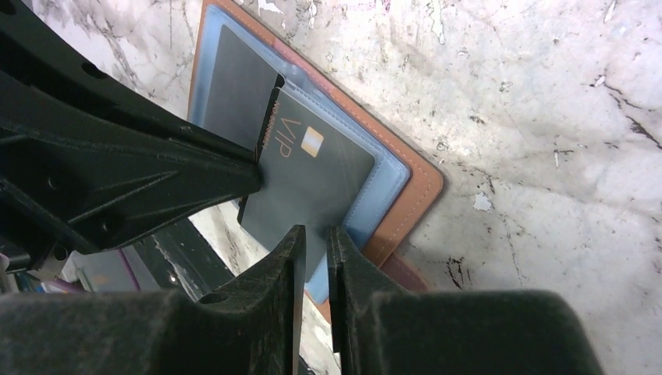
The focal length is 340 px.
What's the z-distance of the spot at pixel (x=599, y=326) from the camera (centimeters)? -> The camera is separated from the spot at pixel (x=599, y=326) by 9.8 cm.
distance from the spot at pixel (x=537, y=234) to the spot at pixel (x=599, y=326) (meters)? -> The distance of the spot at pixel (x=537, y=234) from the spot at pixel (x=599, y=326) is about 0.031 m.
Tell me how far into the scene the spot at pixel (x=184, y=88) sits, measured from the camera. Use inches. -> The spot at pixel (x=184, y=88) sits 9.0 in from the camera.
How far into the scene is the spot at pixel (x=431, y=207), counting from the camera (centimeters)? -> The spot at pixel (x=431, y=207) has a depth from the camera of 12.5 cm.
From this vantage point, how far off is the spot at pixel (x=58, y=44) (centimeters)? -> The estimated depth of the spot at pixel (x=58, y=44) from the camera is 13.4 cm.
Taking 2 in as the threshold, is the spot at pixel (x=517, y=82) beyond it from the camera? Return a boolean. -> True
